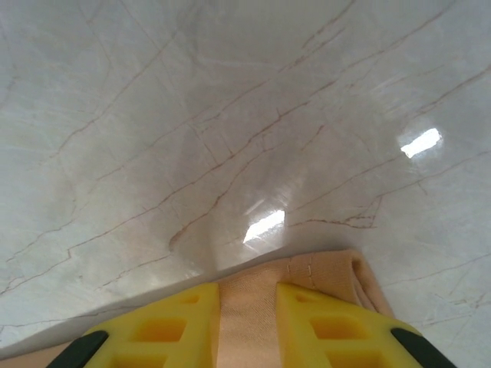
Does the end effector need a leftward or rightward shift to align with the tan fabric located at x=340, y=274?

right

